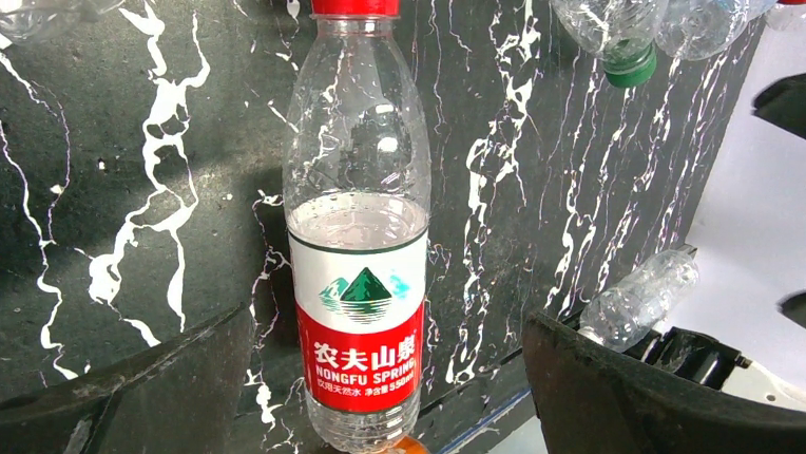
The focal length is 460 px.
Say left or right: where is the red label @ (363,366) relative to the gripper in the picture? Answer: left
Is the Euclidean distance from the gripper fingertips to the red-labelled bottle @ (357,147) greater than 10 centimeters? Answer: no
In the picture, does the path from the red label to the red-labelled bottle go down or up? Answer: up
